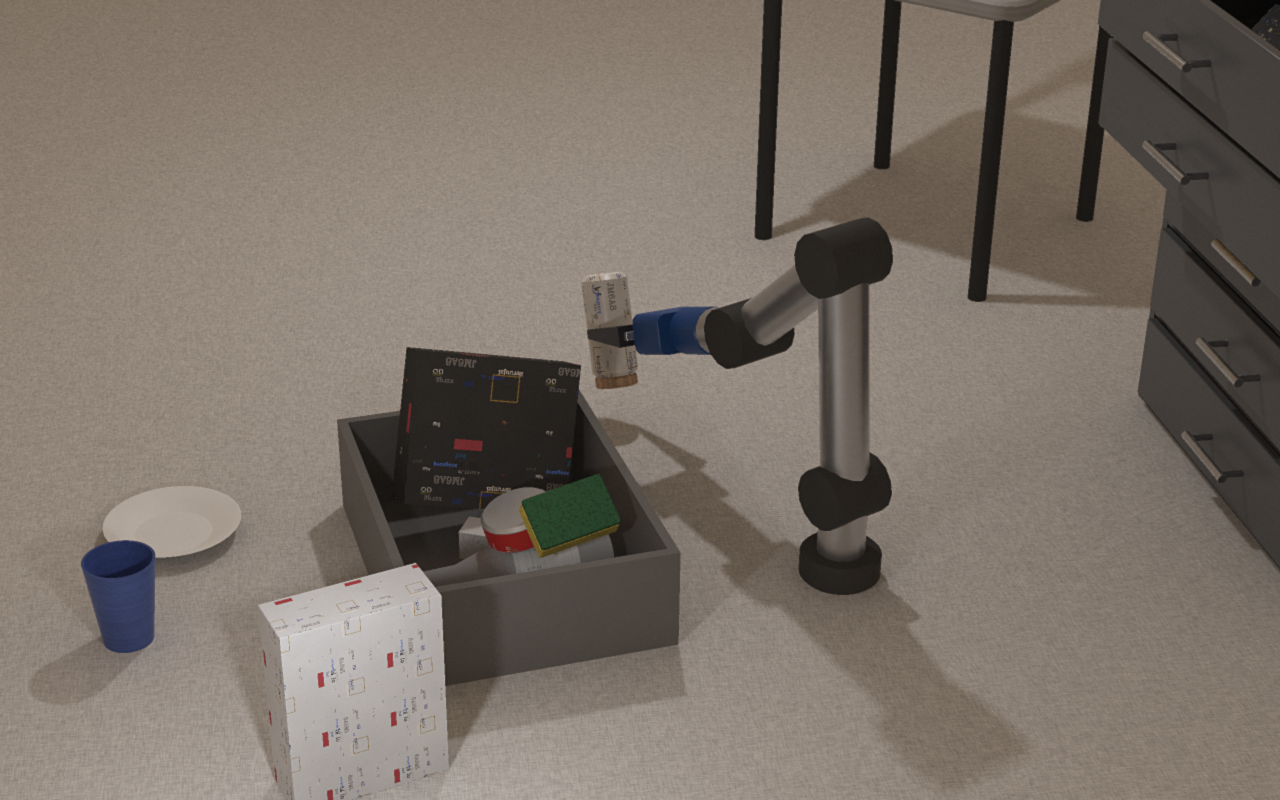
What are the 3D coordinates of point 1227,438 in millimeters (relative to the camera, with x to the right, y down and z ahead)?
(716, 47, 2448)

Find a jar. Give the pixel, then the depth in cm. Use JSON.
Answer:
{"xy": [604, 314], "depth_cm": 258.0}

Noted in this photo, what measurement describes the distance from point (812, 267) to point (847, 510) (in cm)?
28.4

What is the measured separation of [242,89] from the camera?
3.793 m

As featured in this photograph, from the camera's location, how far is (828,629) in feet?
7.355

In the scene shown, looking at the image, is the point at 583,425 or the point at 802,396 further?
the point at 802,396

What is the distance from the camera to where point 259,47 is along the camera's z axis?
401.3cm

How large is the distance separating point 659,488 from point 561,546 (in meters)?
0.329

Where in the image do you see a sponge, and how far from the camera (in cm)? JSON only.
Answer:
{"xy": [569, 515], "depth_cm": 220.8}

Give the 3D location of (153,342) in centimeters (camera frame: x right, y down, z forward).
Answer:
(-69.1, -8.2, 285.3)

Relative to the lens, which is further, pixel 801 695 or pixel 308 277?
pixel 308 277

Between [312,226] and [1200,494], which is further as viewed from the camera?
[312,226]

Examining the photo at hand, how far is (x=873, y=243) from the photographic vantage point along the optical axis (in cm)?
215.3

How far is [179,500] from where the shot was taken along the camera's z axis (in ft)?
8.040

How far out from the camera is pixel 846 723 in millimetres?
2092

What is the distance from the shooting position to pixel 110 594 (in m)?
2.142

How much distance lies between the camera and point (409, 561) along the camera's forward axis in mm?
2351

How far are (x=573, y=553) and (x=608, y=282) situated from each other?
1.461 ft

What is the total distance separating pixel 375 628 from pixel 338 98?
6.684 feet
